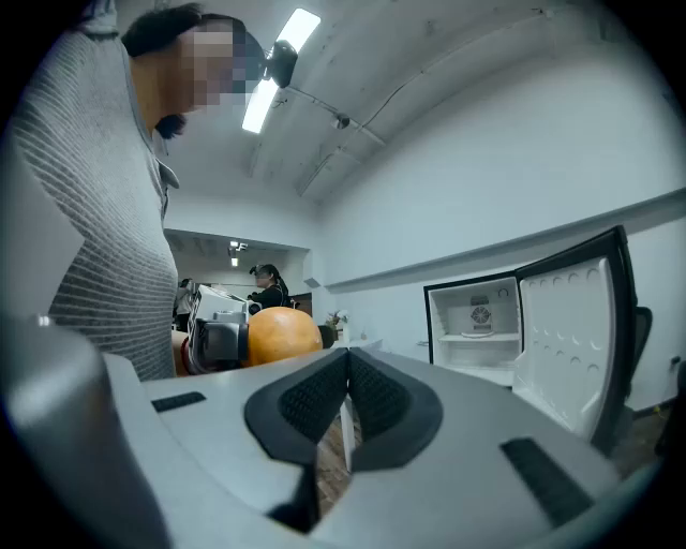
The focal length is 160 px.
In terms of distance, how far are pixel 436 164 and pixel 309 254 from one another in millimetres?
2218

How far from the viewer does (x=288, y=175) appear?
2439 mm

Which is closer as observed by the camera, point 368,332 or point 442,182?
point 442,182

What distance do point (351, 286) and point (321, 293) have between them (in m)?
0.625

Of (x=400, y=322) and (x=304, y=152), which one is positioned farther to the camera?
(x=304, y=152)

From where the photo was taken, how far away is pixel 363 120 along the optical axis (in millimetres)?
1410

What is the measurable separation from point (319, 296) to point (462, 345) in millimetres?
2189

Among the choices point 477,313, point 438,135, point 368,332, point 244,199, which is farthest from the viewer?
point 244,199

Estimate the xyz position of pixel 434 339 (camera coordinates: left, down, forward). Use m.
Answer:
(-0.414, 0.323, 0.668)

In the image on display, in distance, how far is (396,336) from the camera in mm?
1581

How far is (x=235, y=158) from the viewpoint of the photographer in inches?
75.25

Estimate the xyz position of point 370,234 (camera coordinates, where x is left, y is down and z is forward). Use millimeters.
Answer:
(-286, -421, 1861)

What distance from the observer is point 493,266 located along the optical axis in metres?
0.959

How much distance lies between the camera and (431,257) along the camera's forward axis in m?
1.282

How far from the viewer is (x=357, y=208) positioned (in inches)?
81.71

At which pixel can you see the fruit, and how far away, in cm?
(282, 335), 10.8 cm

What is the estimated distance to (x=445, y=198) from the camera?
1.191 m

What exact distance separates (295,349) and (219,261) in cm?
618.4
